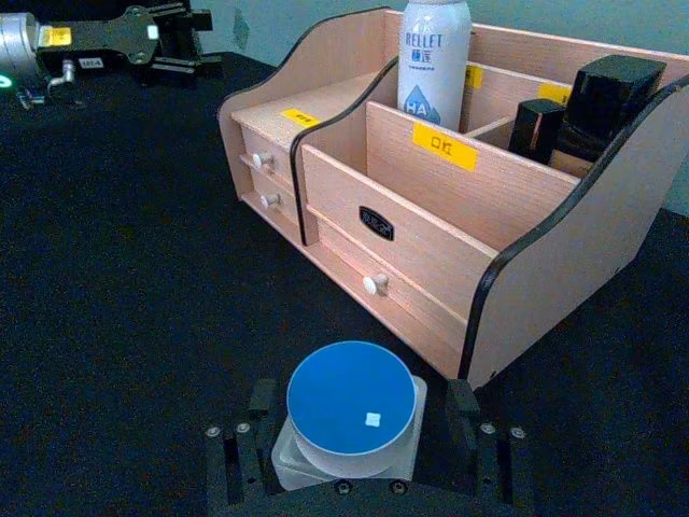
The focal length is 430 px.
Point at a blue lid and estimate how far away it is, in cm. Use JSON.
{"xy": [350, 392], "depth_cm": 17.1}
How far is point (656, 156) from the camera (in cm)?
22.3
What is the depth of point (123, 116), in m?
0.601
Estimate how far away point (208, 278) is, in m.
0.319
